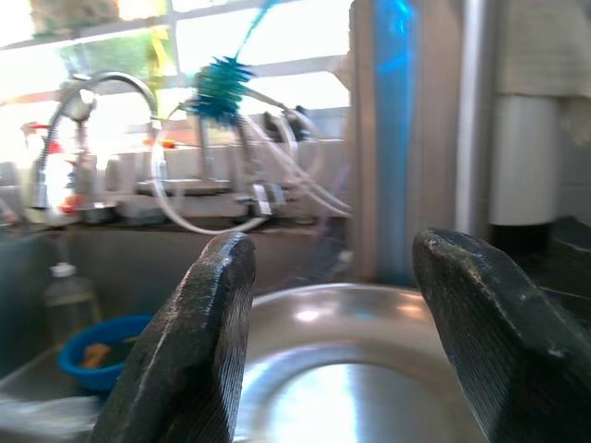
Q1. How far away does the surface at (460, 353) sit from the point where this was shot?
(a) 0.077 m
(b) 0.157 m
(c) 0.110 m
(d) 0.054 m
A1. a

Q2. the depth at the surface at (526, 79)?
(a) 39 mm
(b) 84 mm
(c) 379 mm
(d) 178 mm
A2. c

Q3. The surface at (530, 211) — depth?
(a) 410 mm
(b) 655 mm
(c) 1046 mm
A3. a

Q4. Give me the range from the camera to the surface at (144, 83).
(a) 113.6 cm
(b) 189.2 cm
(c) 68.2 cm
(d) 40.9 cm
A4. c

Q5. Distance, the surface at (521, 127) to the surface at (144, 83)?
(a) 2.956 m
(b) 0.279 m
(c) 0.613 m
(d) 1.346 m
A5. c

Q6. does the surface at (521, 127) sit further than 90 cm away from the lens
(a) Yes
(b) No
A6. b

